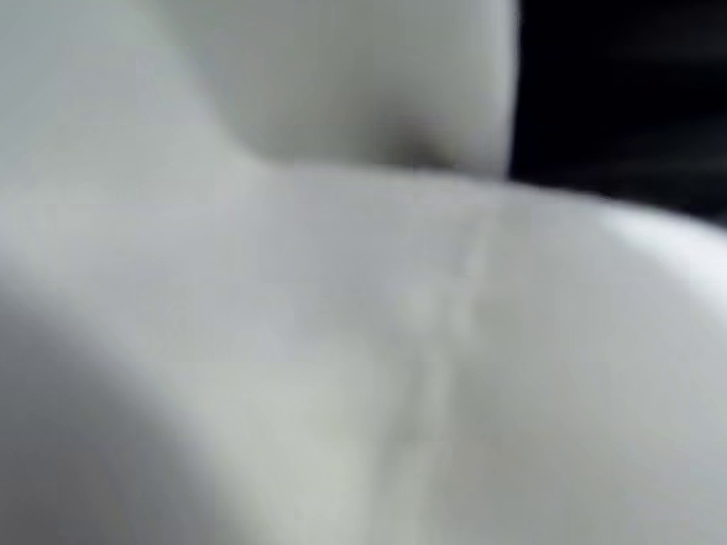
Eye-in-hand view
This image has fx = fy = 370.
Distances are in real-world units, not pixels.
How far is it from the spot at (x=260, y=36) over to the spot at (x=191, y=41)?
Close to 25 mm.

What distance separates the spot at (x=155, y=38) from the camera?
Estimated at 129 mm.

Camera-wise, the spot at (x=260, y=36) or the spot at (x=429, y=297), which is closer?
The spot at (x=429, y=297) is in front.

